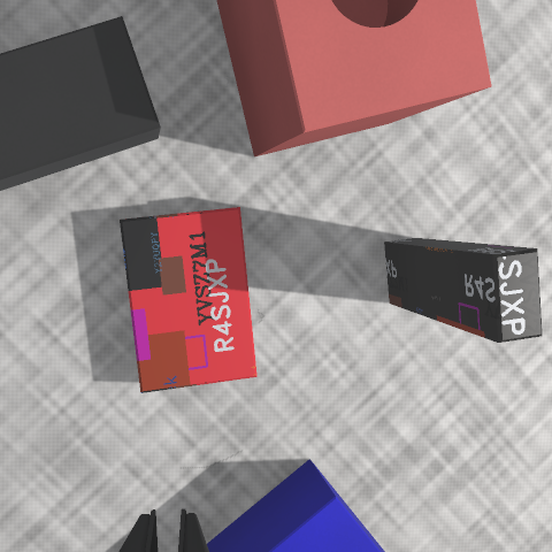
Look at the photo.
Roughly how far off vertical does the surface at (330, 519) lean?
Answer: 90 degrees
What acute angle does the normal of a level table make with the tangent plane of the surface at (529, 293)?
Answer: 90 degrees
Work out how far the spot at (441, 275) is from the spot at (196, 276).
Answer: 76 mm
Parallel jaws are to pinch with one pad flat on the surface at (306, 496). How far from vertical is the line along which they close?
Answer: 90 degrees
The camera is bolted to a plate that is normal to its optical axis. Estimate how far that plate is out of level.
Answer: 14 degrees
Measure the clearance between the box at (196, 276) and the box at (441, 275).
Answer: 53 mm
